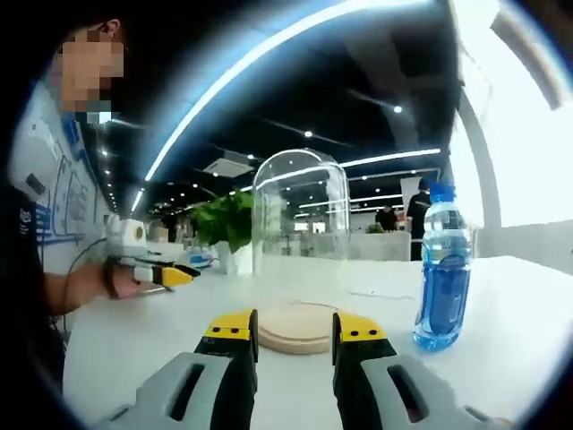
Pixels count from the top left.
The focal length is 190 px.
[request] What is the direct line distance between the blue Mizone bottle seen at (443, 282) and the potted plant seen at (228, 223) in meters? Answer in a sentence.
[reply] I'd say 0.586 m.
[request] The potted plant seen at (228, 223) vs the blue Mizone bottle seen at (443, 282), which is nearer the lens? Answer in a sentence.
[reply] The blue Mizone bottle is closest.
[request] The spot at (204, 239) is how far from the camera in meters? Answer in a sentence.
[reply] That's 0.595 m.
